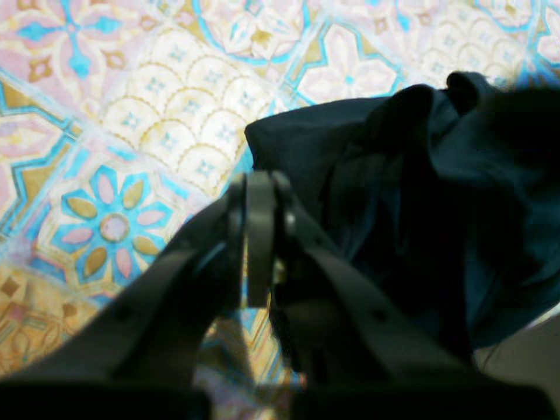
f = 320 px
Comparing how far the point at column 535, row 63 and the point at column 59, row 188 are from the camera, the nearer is the point at column 59, row 188.
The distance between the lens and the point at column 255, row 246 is 97 mm.
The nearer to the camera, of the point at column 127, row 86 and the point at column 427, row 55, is the point at column 127, row 86.
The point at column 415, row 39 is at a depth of 270 mm.
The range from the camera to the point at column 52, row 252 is 174 mm.
